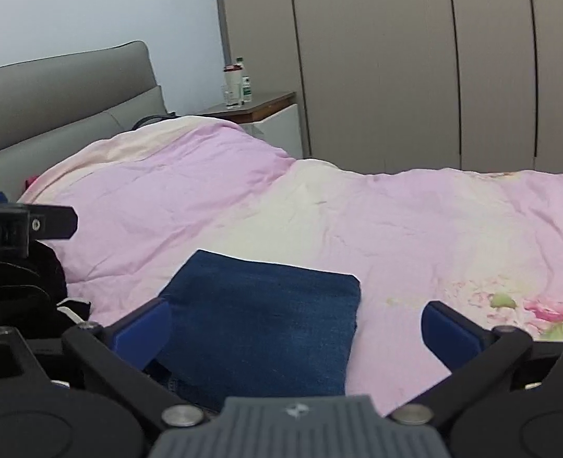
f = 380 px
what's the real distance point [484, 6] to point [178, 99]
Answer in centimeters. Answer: 156.8 centimeters.
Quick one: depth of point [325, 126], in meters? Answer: 2.069 meters.
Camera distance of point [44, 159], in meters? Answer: 0.920 meters.
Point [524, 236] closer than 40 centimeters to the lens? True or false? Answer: False.
